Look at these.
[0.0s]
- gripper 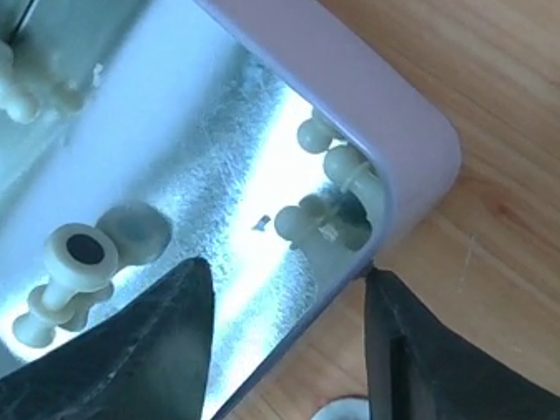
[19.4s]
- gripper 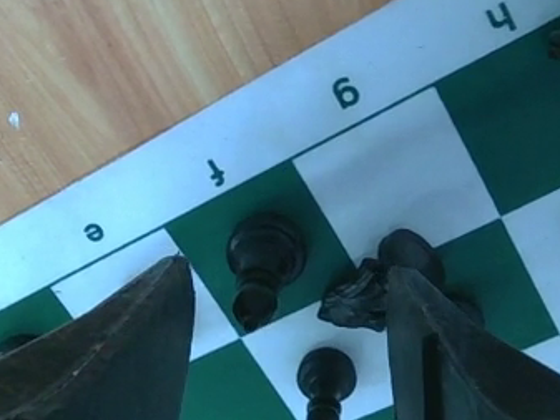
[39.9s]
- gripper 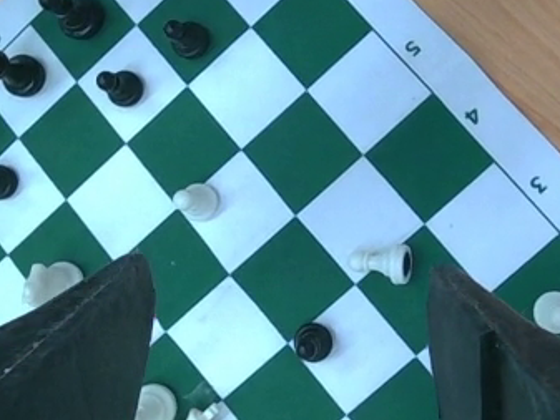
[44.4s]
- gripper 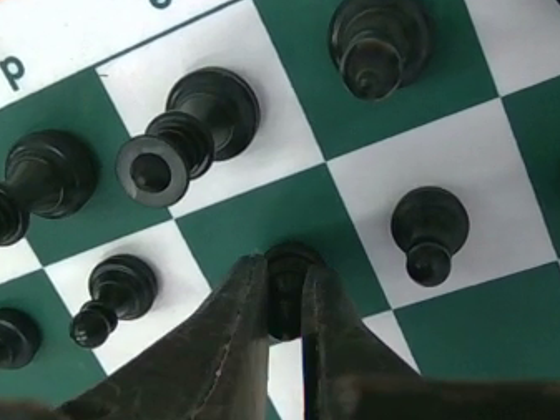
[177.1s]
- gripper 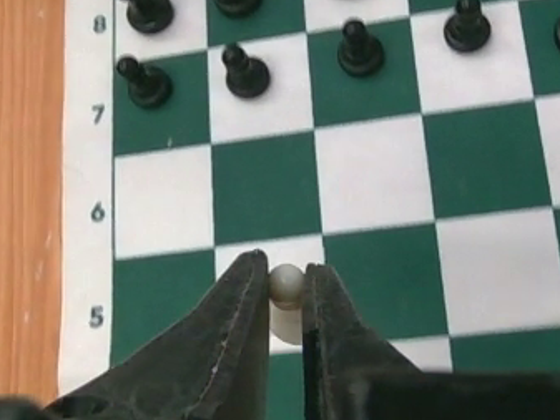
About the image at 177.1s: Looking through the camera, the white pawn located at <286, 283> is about 5.8 inches away.
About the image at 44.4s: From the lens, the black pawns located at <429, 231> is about 5.6 inches away.
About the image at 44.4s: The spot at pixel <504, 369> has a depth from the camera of 6.2 inches.
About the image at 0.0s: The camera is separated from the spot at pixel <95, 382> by 3.4 inches.
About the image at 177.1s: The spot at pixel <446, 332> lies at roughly 8.7 inches from the camera.
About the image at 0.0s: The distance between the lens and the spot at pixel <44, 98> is 7.2 inches.
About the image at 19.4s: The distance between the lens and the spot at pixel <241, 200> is 6.9 inches.
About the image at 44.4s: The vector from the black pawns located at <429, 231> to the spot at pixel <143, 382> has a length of 2.9 inches.
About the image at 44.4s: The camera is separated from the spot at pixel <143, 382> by 3.3 inches.
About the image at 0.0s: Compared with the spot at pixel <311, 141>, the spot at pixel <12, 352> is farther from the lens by 2.4 inches.
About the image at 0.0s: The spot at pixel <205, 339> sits 5.6 inches from the camera.
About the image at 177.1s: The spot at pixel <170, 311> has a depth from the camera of 9.6 inches.
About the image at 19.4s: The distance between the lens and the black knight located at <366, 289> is 6.7 inches.
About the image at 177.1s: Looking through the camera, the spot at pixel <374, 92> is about 9.6 inches away.
